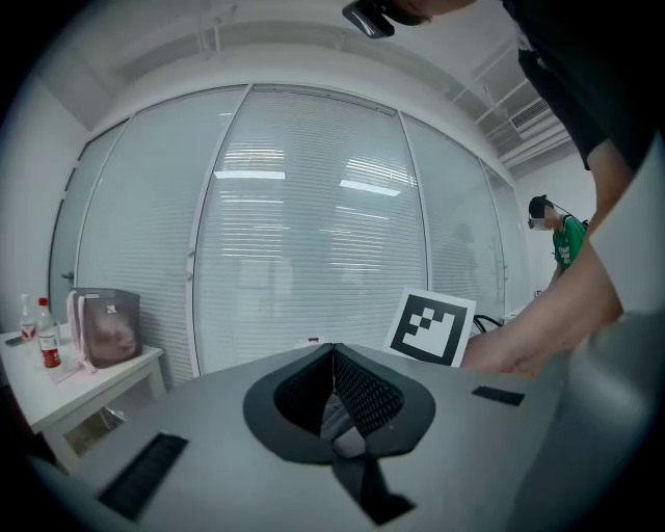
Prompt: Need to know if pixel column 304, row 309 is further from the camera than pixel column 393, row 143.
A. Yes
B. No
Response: B

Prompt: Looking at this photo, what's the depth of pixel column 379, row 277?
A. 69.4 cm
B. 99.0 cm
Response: A

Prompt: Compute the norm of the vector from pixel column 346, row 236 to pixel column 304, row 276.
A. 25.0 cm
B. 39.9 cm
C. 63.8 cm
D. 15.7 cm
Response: A

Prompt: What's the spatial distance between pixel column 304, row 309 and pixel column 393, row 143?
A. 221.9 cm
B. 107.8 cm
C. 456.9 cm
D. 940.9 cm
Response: B

